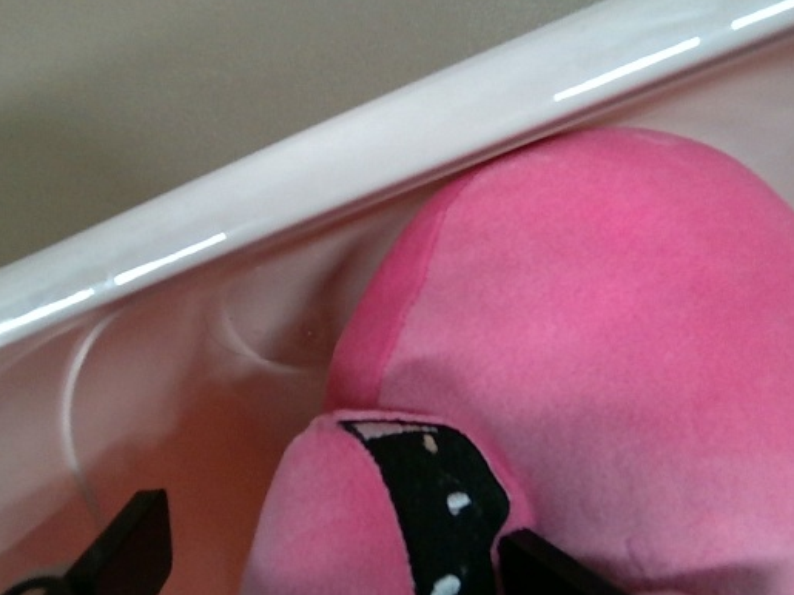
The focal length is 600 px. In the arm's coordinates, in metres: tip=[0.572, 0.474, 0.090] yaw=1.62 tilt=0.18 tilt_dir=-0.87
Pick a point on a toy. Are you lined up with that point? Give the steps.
Toy: at (606, 352)
Spot straight below the gripper: (385, 388)
Gap right in the picture: about 0.061 m
Gap up in the picture: about 0.049 m
Picture right, in the arm's axes = (cos(yaw), sin(yaw)) = (cos(1.62), sin(1.62)) = (-0.049, 0.999)
Picture up, in the arm's axes = (-sin(yaw), cos(yaw)) = (-0.999, -0.049)
Move = gap right * picture right + gap up * picture up = 0.061 * (-0.049, 0.999) + 0.049 * (-0.999, -0.049) = (-0.052, 0.059) m
Goal = tip + move = (0.572, 0.474) + (-0.052, 0.059) = (0.520, 0.533) m
Length of the move = sqrt((-0.052)^2 + 0.059^2) = 0.079 m
Lined up (within 0.02 m)? 0.079 >= 0.02, so no
